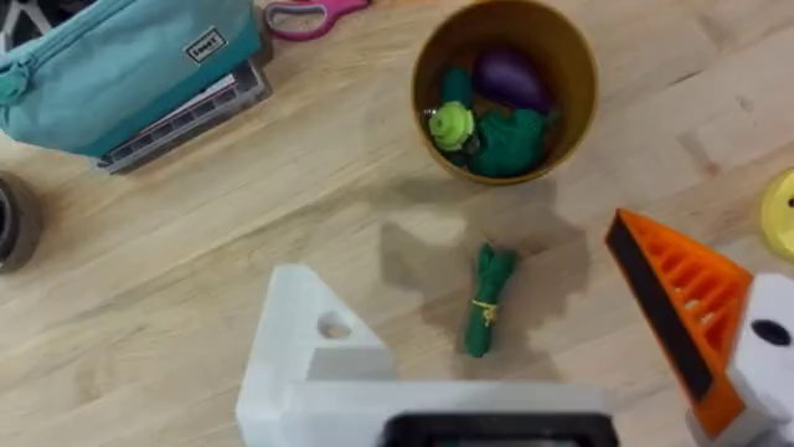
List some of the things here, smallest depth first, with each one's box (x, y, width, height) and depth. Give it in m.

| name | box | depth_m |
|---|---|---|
| brown bowl | [412, 0, 186, 185] | 0.381 |
| teal pencil case | [0, 0, 261, 156] | 0.386 |
| lime green toy | [429, 102, 46, 49] | 0.392 |
| yellow round object | [761, 169, 33, 92] | 0.393 |
| lime green toy | [469, 109, 82, 69] | 0.403 |
| purple toy eggplant | [473, 47, 80, 67] | 0.409 |
| lime green toy | [464, 243, 53, 115] | 0.418 |

